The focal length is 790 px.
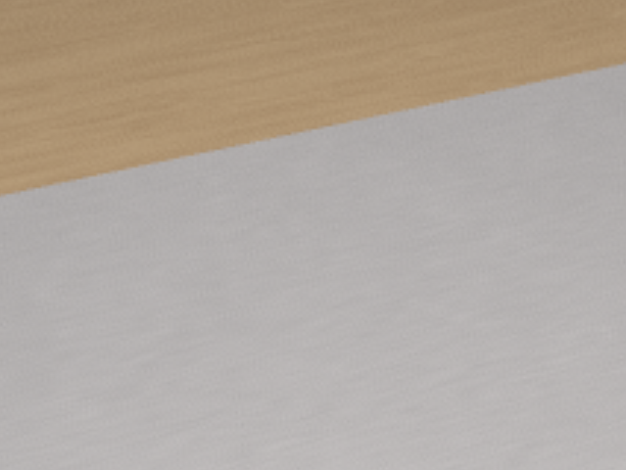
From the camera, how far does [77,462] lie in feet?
1.671

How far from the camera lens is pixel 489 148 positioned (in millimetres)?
640

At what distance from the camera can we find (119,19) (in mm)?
2178

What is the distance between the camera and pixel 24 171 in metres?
1.841

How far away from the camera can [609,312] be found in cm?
51.7

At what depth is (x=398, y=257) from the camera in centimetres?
57.9

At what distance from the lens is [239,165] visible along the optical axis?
2.181ft

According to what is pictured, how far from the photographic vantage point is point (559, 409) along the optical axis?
476mm
